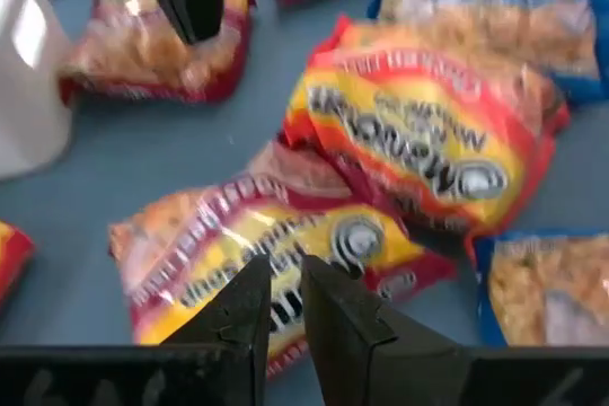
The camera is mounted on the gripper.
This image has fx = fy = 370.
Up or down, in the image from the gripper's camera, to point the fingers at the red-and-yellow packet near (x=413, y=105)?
up

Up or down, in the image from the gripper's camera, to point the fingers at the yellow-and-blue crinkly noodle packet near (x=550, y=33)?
up

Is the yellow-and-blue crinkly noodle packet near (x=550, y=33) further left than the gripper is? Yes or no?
no

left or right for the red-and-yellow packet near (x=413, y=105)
right

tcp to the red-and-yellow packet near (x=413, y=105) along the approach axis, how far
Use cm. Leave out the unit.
6.8

